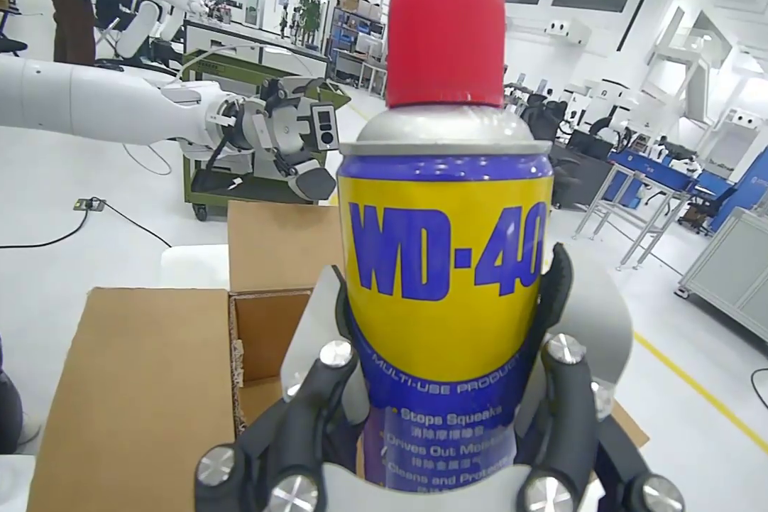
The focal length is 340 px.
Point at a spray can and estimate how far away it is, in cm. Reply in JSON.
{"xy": [445, 181], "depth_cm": 7.6}
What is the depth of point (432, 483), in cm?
10.3
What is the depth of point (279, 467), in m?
0.065
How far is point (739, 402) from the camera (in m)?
1.877
